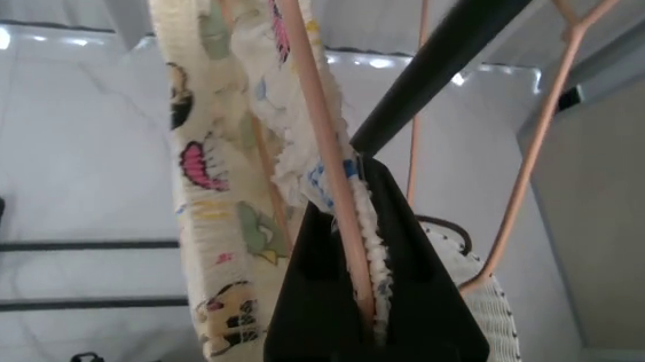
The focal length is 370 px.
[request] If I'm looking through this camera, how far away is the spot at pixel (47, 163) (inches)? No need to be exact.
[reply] 40 inches
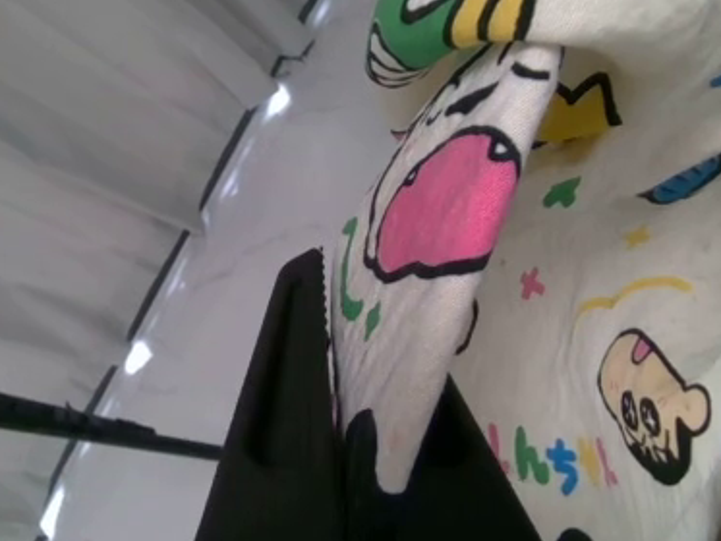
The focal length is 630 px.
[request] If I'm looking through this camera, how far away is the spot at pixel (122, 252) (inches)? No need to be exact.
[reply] 62 inches
